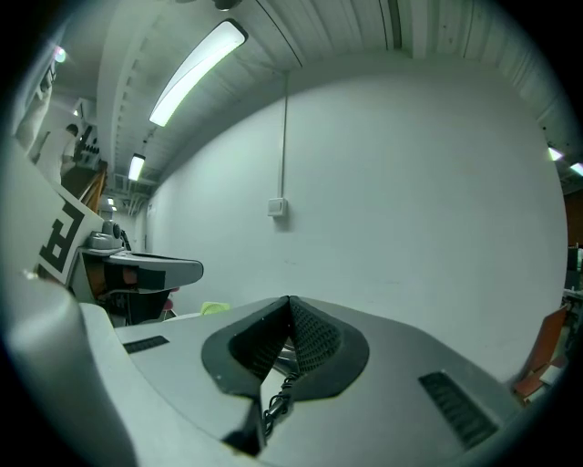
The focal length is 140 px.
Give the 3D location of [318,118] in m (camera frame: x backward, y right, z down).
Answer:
(-0.630, 0.147, -0.627)

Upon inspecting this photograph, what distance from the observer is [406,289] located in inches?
16.03

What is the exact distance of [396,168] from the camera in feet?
1.488

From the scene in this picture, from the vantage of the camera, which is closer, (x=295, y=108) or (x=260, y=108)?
(x=295, y=108)

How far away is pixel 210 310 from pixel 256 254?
0.359m

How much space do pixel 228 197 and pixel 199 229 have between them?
0.435 metres

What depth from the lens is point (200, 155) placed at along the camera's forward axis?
122.3 centimetres

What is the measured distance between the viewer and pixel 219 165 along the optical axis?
3.285ft

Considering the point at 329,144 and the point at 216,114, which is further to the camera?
the point at 216,114

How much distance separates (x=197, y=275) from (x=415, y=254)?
628 mm

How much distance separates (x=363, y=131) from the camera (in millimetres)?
518

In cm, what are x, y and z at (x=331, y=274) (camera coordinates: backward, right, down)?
(-54.9, 16.4, 17.8)

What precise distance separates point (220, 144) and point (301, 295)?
1.353 meters

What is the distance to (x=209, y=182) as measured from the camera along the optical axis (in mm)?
1044

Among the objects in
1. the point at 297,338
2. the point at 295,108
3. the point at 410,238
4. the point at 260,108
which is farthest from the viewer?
the point at 260,108

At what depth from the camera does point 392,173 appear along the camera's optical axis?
462 mm

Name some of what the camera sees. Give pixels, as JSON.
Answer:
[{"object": "cord", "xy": [275, 406]}]

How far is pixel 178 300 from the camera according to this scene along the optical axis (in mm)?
1268
